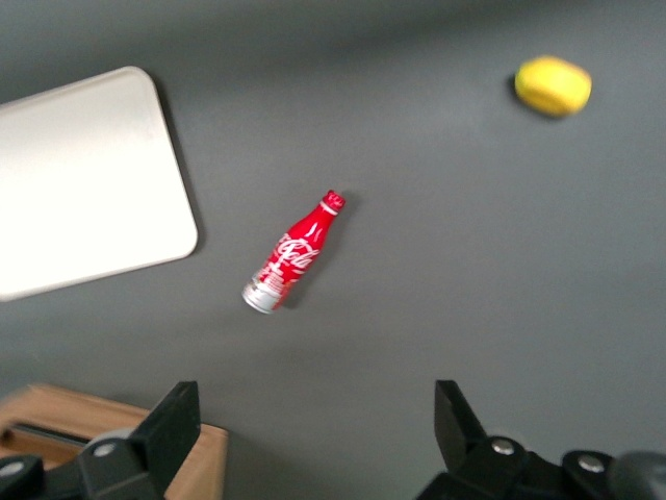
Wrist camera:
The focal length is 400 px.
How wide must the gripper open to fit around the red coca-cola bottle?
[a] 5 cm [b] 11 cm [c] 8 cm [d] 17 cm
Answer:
[a] 5 cm
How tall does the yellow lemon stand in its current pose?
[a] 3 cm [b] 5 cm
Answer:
[b] 5 cm
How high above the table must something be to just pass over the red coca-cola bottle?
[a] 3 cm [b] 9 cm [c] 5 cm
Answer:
[c] 5 cm
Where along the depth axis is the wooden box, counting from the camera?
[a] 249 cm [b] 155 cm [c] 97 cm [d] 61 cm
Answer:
[d] 61 cm
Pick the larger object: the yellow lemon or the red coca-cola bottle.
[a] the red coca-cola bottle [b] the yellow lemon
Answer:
[a] the red coca-cola bottle
